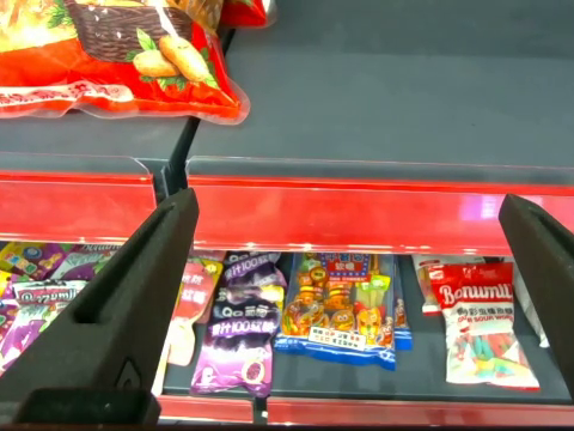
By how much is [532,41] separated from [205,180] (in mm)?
261

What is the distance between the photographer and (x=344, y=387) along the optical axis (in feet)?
1.598

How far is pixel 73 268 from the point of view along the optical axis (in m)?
0.618

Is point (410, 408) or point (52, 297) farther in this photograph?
point (52, 297)

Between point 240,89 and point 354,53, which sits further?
point 354,53

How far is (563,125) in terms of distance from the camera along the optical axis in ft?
0.698

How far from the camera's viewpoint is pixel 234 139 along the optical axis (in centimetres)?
21.8

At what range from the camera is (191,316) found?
560mm

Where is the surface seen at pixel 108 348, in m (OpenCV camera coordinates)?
(-0.032, 0.024, 0.074)

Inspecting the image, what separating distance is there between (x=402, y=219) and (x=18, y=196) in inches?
7.83

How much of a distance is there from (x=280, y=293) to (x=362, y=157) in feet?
1.264

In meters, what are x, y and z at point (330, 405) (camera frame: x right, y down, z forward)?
(0.055, 0.235, 0.483)

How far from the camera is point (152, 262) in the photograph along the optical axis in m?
0.097

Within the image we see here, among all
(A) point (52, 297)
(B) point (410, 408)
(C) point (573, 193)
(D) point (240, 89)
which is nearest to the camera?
(C) point (573, 193)

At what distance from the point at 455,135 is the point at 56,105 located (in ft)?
0.739

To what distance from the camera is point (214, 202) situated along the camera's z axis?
20.7 cm

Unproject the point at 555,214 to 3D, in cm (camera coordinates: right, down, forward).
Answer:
(13.7, 0.0, 19.0)

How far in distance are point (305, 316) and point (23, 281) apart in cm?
41.4

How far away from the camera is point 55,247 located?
2.140 feet

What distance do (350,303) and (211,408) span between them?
0.223 meters

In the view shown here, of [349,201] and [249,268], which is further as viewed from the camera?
[249,268]

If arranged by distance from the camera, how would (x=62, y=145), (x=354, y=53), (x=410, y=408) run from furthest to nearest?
(x=410, y=408) → (x=354, y=53) → (x=62, y=145)

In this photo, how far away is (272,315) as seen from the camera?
54.2 centimetres
